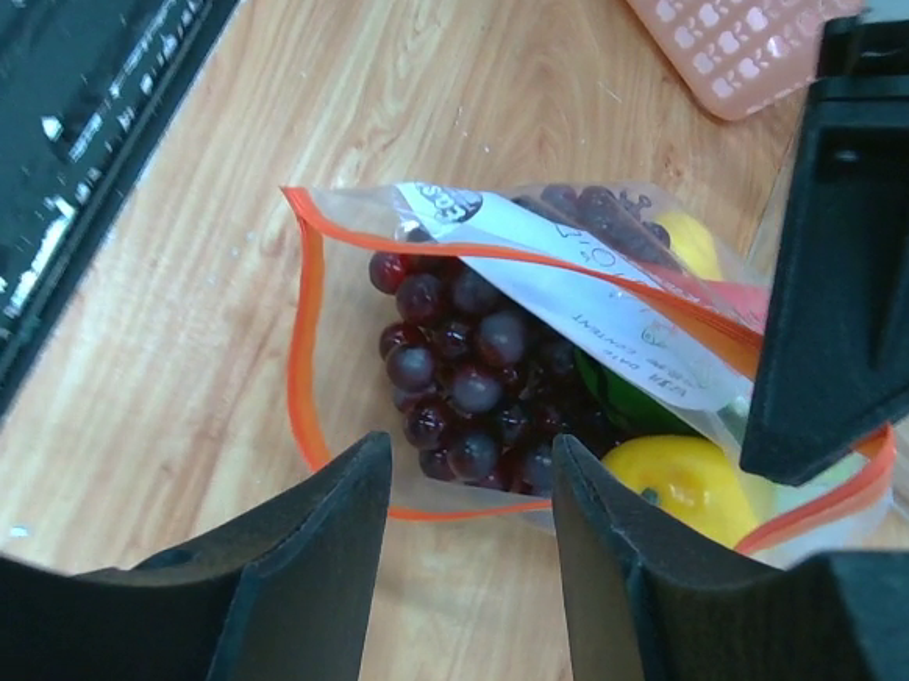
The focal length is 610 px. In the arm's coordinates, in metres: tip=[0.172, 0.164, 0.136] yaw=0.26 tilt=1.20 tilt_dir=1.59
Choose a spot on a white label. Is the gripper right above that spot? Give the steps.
White label: at (595, 313)
Going straight down, the gripper lands at: (319, 486)
Gap right in the image ≈ 0.044 m
Gap up in the image ≈ 0.046 m
Image right, in the arm's axes = (cos(yaw), sin(yaw)) = (cos(0.26), sin(0.26)) = (0.966, 0.257)
Image up, in the arm's axes = (-sin(yaw), cos(yaw)) = (-0.257, 0.966)
Move = gap right × image right + gap up × image up = 0.044 × (0.966, 0.257) + 0.046 × (-0.257, 0.966) = (0.031, 0.056) m
Target = tip + move = (0.172, 0.164) + (0.031, 0.056) = (0.203, 0.220) m
Distance to move = √(0.031² + 0.056²) = 0.064 m
Lined up (within 0.02 m)? 0.064 ≥ 0.02, so no
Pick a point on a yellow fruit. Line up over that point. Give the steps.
Yellow fruit: at (684, 475)
Going straight down, the gripper lands at: (319, 486)
Gap right in the image ≈ 0.096 m
Gap up in the image ≈ 0.000 m
Image right, in the arm's axes = (cos(yaw), sin(yaw)) = (cos(0.26), sin(0.26)) = (0.966, 0.257)
Image up, in the arm's axes = (-sin(yaw), cos(yaw)) = (-0.257, 0.966)
Move = gap right × image right + gap up × image up = 0.096 × (0.966, 0.257) + 0.000 × (-0.257, 0.966) = (0.093, 0.025) m
Target = tip + move = (0.172, 0.164) + (0.093, 0.025) = (0.265, 0.189) m
Distance to move = √(0.093² + 0.025²) = 0.096 m
Already lined up (within 0.02 m)? 0.096 ≥ 0.02, so no
